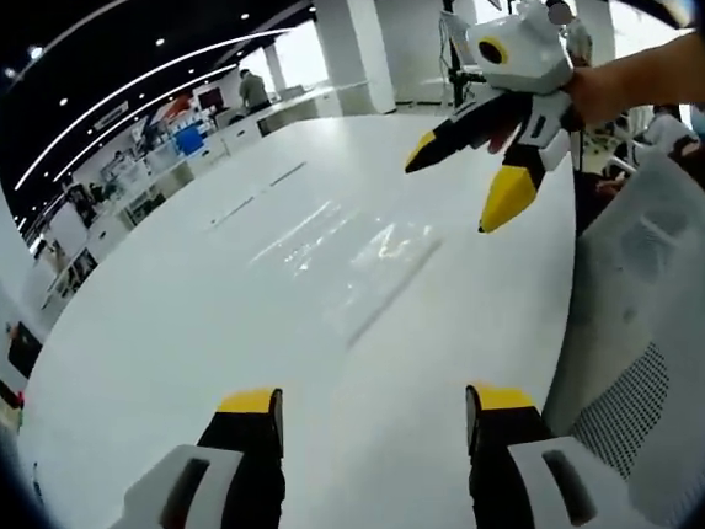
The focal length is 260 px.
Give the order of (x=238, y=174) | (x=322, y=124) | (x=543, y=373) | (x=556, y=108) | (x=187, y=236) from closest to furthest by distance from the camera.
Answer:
1. (x=556, y=108)
2. (x=543, y=373)
3. (x=187, y=236)
4. (x=238, y=174)
5. (x=322, y=124)

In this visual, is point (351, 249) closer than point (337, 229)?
Yes

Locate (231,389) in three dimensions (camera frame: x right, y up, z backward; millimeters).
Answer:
(-119, -119, -213)

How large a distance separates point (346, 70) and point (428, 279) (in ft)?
16.044

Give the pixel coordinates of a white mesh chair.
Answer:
[660,380]

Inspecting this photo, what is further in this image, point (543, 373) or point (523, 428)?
point (543, 373)

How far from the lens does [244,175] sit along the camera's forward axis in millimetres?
688

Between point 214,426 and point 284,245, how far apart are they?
1.009 ft

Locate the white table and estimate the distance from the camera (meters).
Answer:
[155, 343], 0.280 meters

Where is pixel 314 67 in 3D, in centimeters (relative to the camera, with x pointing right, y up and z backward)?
(-82.8, 386.6, -401.0)

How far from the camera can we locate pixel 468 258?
26.3cm

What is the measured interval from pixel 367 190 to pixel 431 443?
0.375m

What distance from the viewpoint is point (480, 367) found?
0.177 metres

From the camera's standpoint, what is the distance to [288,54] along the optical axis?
13.392 ft

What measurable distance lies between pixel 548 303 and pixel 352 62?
15.951 ft

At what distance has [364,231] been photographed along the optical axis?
13.34 inches

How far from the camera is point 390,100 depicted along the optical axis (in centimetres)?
400.6

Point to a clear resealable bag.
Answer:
(362,255)

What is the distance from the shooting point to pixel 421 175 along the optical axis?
1.393 ft

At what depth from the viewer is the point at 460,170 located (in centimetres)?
41.3
